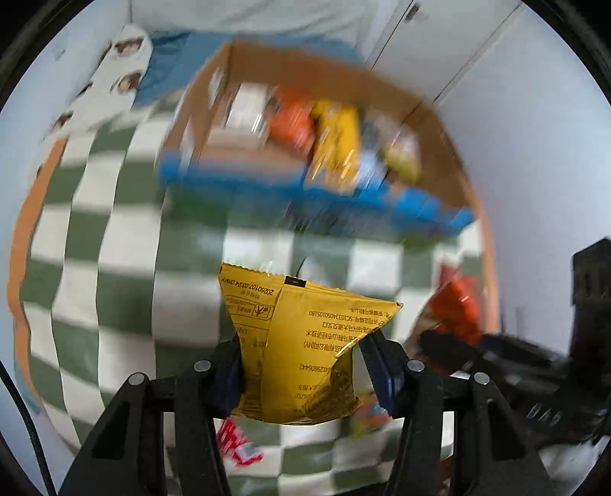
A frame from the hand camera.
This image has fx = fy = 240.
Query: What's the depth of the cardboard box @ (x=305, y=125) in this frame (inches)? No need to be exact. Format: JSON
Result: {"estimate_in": 12}
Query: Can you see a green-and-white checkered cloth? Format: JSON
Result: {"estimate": true}
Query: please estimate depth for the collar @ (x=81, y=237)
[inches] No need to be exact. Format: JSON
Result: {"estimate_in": null}
